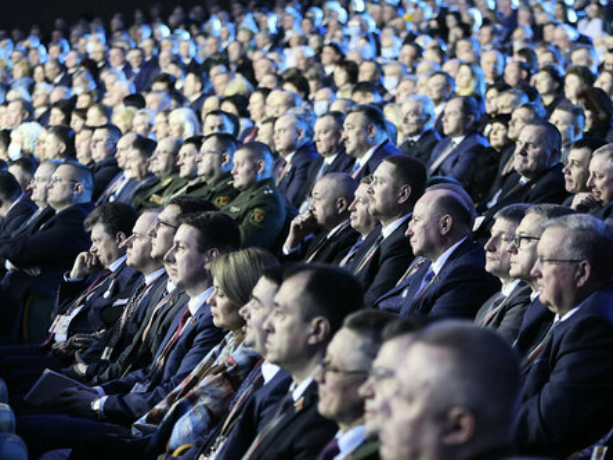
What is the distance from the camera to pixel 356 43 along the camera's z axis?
493 inches

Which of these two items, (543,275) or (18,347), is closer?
(543,275)

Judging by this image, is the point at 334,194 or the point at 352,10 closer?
the point at 334,194

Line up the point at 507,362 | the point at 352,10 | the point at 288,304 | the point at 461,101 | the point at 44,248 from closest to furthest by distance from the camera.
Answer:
the point at 507,362, the point at 288,304, the point at 44,248, the point at 461,101, the point at 352,10

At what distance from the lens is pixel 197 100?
10999 mm

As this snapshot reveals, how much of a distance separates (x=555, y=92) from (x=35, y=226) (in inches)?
160

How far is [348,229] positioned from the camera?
5650mm

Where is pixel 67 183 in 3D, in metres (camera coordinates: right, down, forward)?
(-1.25, -0.24, 6.83)

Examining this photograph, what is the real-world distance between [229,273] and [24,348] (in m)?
1.80

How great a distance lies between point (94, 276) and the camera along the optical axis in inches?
236

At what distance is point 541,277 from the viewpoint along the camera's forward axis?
3.58m

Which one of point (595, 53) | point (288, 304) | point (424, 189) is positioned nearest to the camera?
point (288, 304)

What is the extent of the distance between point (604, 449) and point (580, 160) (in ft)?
8.92

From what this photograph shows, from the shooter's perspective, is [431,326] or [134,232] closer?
[431,326]

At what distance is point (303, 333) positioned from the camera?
3.14 metres

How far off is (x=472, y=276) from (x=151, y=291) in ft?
4.81

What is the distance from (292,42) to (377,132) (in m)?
5.85

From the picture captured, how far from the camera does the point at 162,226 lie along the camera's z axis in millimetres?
5127

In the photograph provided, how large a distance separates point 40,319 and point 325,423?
3438 mm

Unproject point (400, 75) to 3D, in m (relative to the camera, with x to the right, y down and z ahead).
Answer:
(0.76, -1.25, 10.49)

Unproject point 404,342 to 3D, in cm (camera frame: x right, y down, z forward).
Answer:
(17, 20, 229)

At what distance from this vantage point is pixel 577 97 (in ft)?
27.0

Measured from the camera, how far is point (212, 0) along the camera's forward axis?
16.8 m
